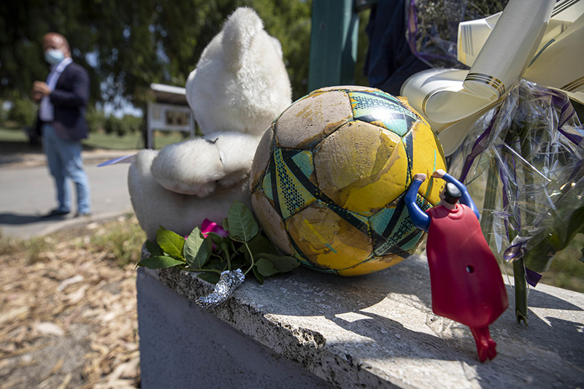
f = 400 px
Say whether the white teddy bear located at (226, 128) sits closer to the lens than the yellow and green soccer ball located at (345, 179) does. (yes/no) no
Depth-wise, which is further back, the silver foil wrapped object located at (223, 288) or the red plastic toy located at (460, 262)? the silver foil wrapped object
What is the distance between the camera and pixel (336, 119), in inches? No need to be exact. roughly 17 in
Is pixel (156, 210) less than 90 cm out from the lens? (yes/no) yes
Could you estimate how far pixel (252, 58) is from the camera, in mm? roughly 564 mm
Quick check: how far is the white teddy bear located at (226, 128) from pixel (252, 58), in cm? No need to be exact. roughly 10 cm
